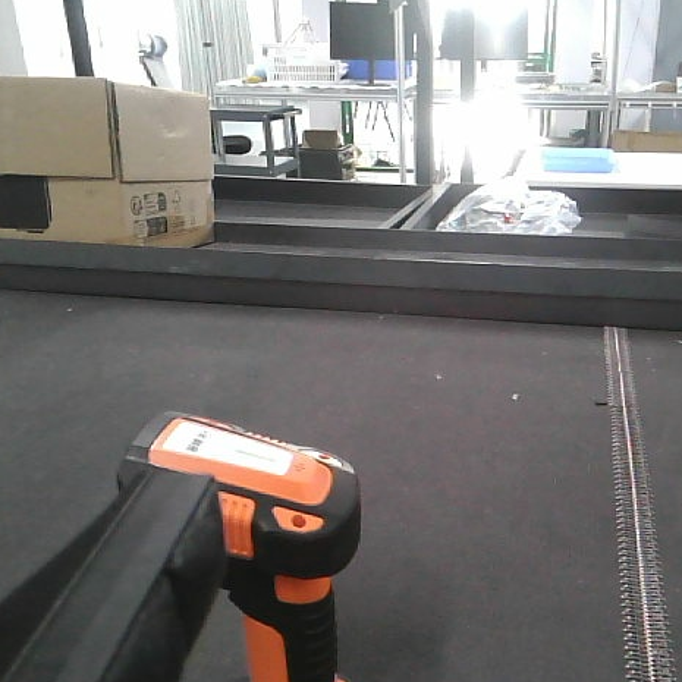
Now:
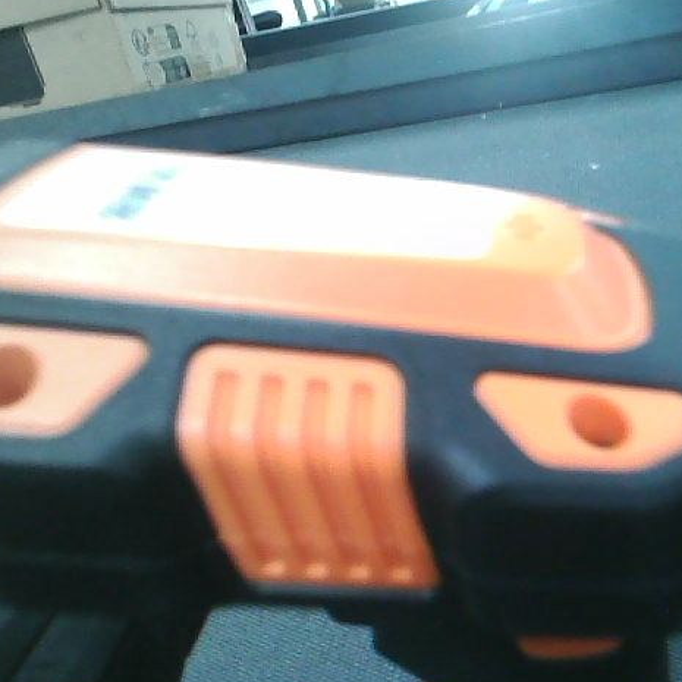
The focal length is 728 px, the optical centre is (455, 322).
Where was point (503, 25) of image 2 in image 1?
[406, 261]
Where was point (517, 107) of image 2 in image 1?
[405, 315]
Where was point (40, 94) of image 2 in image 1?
[45, 226]
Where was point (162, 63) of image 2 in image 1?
[148, 221]
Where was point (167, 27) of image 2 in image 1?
[159, 194]
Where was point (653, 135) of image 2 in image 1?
[482, 362]
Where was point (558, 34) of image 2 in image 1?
[441, 275]
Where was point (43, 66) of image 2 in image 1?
[54, 207]
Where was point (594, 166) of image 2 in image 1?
[438, 377]
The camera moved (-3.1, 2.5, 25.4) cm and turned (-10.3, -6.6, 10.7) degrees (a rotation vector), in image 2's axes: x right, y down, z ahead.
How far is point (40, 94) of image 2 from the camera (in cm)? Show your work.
In image 1: (45, 226)
Lens distortion: small
With the camera's turn undone = (45, 226) rotated by (10.3, 6.6, -10.7) degrees = (116, 168)
Shift in x = 116 − 40 = 76 px
Pixels from centre = 116 − 455 = -339 px
Depth = (focal length × move right − pixels from centre × move ahead) / shift = (728 × (-3.1) − (-339) × 25.4) / 76 = (-2256.8 − (-8610.6)) / 76 = 6353.8 / 76 = 83.6 cm
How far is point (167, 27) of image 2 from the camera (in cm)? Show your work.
In image 1: (159, 194)
Lens distortion: small
With the camera's turn undone = (159, 194) rotated by (10.3, 6.6, -10.7) degrees = (212, 113)
Shift in y = 113 − 27 = 86 px
Pixels from centre = 113 − 322 = -209 px
Depth = (focal length × move down − pixels from centre × move ahead) / shift = (728 × 2.5 − (-209) × 25.4) / 86 = (1820 − (-5308.6)) / 86 = 7128.6 / 86 = 82.9 cm
